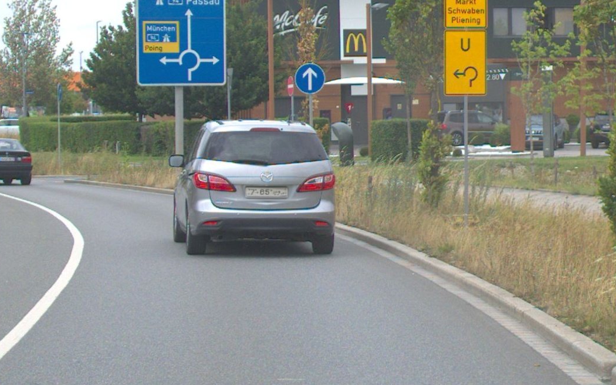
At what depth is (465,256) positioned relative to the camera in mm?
21292

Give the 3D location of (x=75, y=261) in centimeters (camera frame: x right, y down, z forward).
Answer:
(-254, 75, 2218)

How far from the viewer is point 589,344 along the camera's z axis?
13006 millimetres

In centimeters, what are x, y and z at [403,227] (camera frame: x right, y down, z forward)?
(128, 46, 2690)

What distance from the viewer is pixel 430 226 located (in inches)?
984

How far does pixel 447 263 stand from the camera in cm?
2101

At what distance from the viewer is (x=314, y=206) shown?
22741mm

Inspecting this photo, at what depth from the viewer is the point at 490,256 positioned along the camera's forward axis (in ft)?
67.5

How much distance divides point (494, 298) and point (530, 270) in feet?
6.35

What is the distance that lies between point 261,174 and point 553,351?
377 inches

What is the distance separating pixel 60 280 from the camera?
19521mm

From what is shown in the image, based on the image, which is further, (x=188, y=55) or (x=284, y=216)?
(x=188, y=55)

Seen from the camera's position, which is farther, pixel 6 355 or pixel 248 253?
pixel 248 253

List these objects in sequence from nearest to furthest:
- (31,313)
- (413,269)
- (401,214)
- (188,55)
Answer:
(31,313), (413,269), (401,214), (188,55)

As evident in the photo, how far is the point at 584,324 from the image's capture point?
14.2 metres

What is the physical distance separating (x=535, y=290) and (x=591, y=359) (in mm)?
3881

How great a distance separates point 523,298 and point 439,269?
14.9 feet

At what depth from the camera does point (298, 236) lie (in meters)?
23.4

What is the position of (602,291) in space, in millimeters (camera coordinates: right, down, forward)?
(2392, 795, 16268)

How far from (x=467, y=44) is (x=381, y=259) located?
5732 millimetres

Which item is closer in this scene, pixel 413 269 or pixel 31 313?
pixel 31 313

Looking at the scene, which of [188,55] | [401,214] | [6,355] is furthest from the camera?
[188,55]

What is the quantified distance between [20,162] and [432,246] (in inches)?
1364
